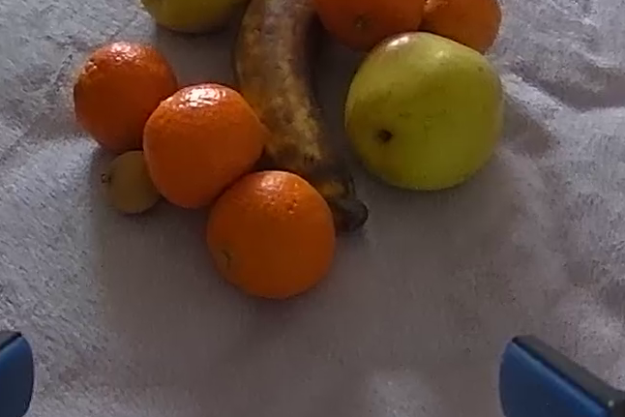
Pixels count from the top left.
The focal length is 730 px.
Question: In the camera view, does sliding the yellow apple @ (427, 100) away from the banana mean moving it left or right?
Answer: right

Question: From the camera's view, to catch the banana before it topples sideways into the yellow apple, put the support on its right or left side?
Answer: right

